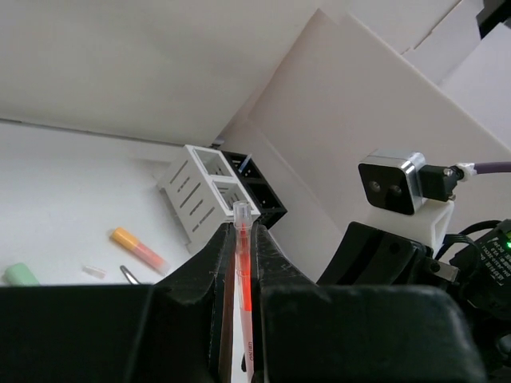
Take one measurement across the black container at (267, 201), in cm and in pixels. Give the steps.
Real size ≈ 20.4 cm
Opposite edges: (230, 152), (277, 222)
Size in pixels = √((277 − 230)² + (222 − 152)²) = 84 px
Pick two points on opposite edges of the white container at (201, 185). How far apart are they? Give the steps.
Real size ≈ 15.0 cm
Opposite edges: (173, 207), (235, 174)
Size in pixels = √((235 − 173)² + (207 − 174)²) = 70 px
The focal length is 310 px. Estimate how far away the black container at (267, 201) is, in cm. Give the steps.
Depth = focal length × real size / size in pixels = 310 × 20.4 / 84 = 75.3 cm
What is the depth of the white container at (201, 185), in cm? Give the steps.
Depth = focal length × real size / size in pixels = 310 × 15.0 / 70 = 66.4 cm
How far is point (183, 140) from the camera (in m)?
0.91
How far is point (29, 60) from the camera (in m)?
0.52
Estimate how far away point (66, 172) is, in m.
0.57
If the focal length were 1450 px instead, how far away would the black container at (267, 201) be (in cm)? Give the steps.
Depth = focal length × real size / size in pixels = 1450 × 20.4 / 84 = 352.1 cm
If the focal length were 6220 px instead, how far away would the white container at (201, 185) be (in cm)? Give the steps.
Depth = focal length × real size / size in pixels = 6220 × 15.0 / 70 = 1332.9 cm
